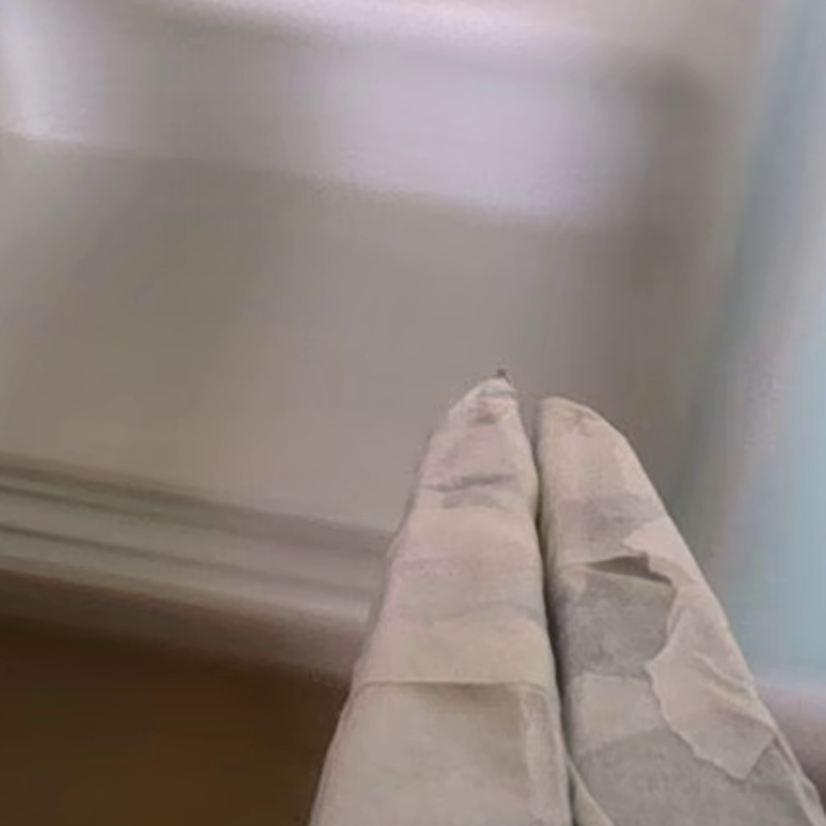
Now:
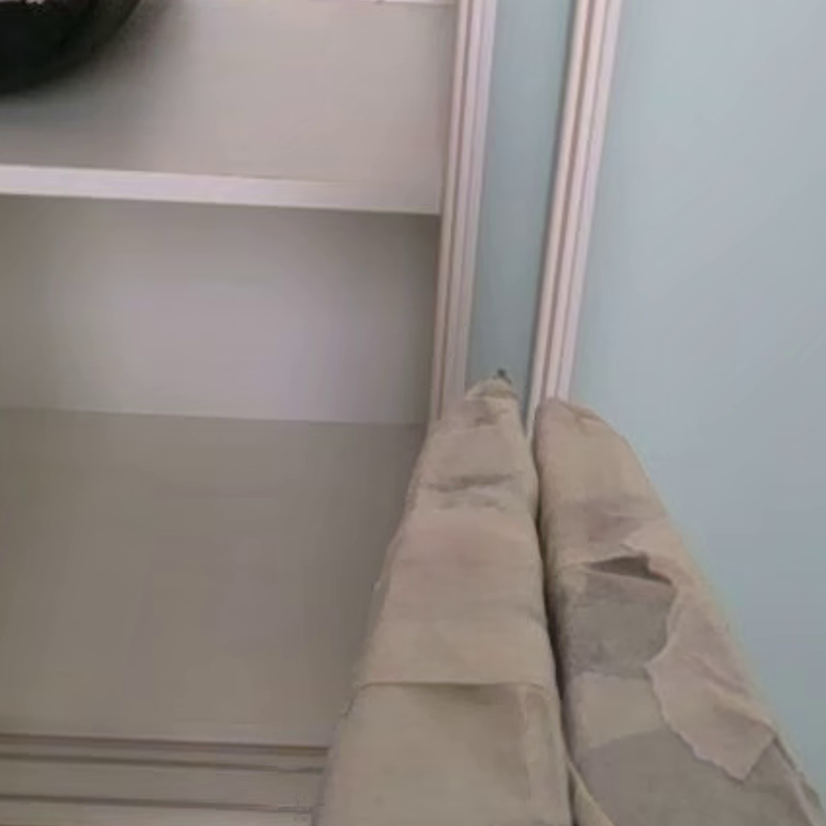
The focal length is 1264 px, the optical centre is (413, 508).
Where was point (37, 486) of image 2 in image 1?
[275, 265]
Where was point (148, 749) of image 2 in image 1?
[357, 548]
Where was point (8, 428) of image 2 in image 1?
[252, 199]
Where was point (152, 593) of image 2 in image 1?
[375, 391]
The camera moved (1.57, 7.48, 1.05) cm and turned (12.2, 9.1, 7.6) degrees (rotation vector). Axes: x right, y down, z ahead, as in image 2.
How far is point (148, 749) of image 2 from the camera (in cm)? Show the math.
In image 1: (357, 548)
Lens distortion: small
Corrected for the turn = (357, 548) rotated by (-12.2, -9.1, -7.6) degrees = (172, 848)
Parallax in y = 848 - 749 = 99 px
Pixels from centre = 848 - 508 = 340 px
Depth = (focal length × move down - pixels from centre × move ahead) / parallax = (1264 × 7.48 - 340 × 1.05) / 99 = (9454.72 - 357) / 99 = 9097.72 / 99 = 91.9 cm
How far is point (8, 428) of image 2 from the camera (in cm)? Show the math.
In image 1: (252, 199)
Lens distortion: small
Corrected for the turn = (252, 199) rotated by (-12.2, -9.1, -7.6) degrees = (27, 505)
Parallax in y = 505 - 428 = 77 px
Pixels from centre = 505 - 508 = -3 px
Depth = (focal length × move down - pixels from centre × move ahead) / parallax = (1264 × 7.48 - (-3) × 1.05) / 77 = (9454.72 - (-3.15)) / 77 = 9457.87 / 77 = 122.8 cm
